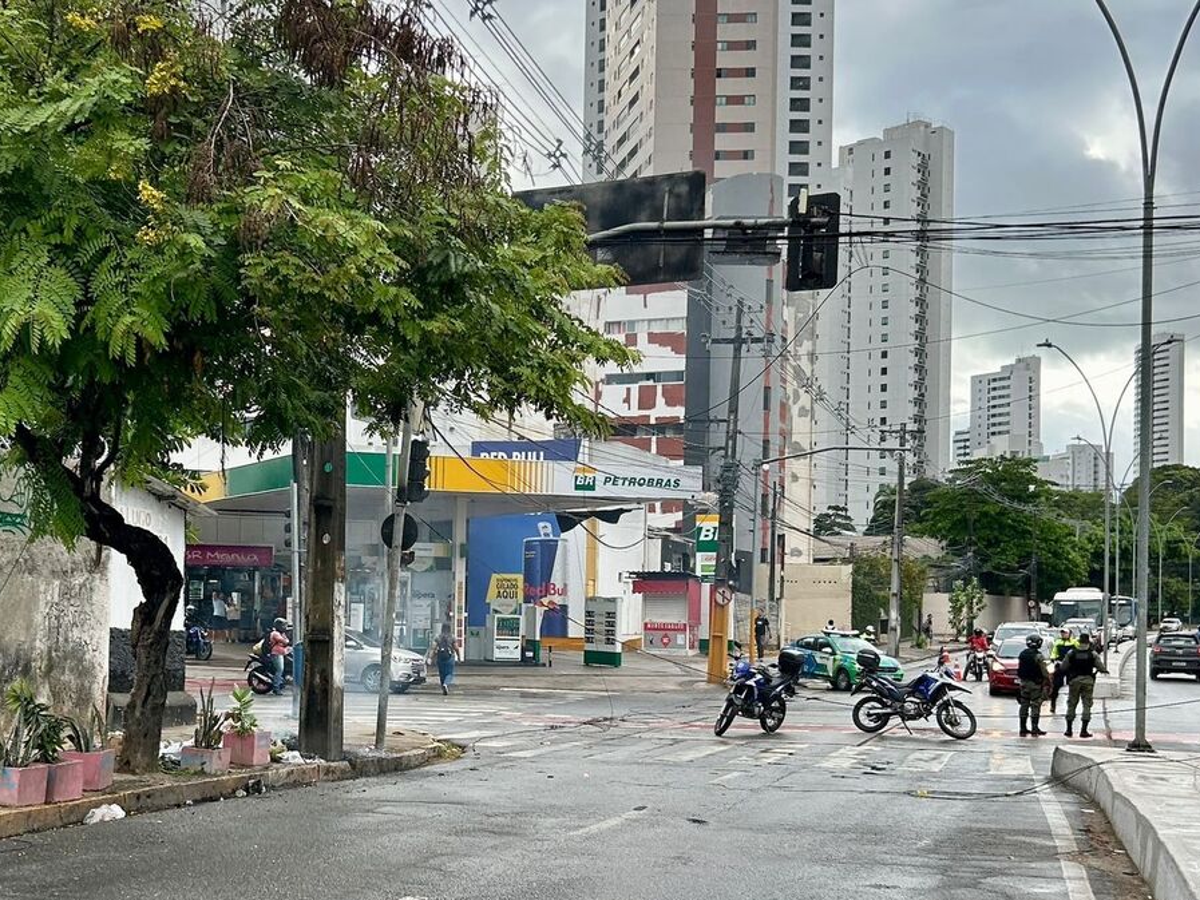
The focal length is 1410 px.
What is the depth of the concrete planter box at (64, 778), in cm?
1087.5
